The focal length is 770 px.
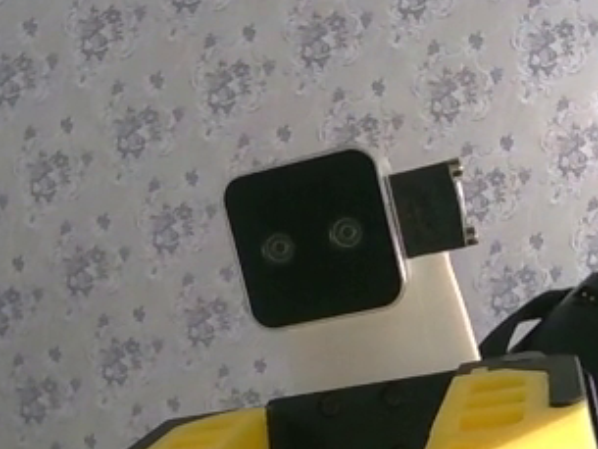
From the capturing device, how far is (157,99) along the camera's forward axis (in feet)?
2.164

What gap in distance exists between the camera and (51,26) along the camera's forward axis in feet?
2.157

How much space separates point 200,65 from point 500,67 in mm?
248

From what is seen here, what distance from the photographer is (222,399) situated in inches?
26.86

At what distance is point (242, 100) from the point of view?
2.153ft

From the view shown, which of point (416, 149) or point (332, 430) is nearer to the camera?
point (332, 430)

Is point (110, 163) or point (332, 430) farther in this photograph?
point (110, 163)

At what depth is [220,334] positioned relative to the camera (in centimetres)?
67.7

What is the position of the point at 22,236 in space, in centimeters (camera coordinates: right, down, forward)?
(-24.4, 1.1, 67.6)

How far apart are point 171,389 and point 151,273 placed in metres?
0.106

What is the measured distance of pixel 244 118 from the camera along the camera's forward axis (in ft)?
2.158

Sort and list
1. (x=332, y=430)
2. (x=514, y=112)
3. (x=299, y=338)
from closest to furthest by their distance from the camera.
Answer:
(x=332, y=430) → (x=299, y=338) → (x=514, y=112)

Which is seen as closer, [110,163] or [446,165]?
[446,165]

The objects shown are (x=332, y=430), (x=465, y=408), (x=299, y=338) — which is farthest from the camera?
(x=299, y=338)

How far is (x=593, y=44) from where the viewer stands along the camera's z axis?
2.092 ft

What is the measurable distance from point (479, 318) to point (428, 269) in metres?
0.488

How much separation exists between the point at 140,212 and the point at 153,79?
11.3 cm

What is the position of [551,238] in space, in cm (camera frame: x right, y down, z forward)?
(21.4, 1.2, 65.5)

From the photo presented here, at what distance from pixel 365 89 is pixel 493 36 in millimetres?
111

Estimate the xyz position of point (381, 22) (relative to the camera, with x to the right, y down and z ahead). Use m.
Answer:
(0.067, -0.164, 0.645)

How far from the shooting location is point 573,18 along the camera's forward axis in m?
0.636

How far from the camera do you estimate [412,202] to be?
19.8 cm

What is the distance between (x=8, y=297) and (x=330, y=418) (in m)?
0.563
